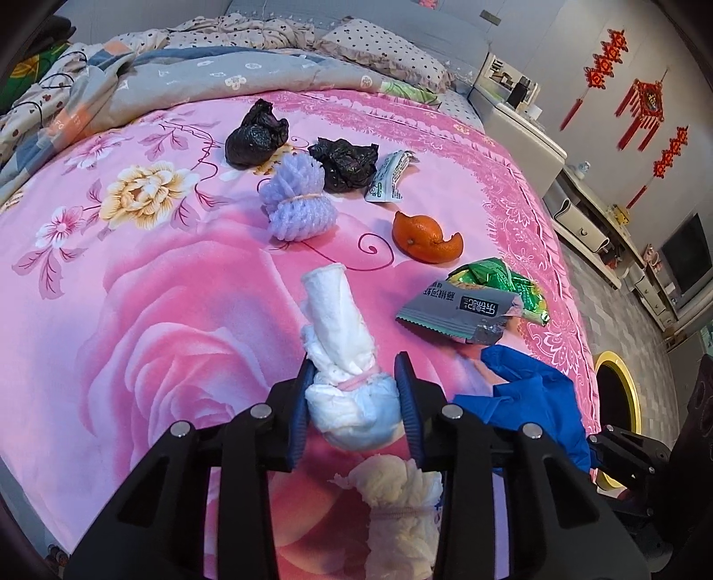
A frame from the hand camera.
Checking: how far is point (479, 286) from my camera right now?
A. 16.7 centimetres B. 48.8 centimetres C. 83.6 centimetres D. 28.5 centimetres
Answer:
A
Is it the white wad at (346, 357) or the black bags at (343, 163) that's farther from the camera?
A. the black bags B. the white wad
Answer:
A
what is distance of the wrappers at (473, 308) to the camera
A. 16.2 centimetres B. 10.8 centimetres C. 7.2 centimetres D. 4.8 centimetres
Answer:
A
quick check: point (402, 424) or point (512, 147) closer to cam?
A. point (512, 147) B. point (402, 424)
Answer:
B
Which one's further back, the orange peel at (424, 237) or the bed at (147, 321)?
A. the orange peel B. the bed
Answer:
A
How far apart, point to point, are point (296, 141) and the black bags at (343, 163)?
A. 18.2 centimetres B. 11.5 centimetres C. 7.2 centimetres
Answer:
B
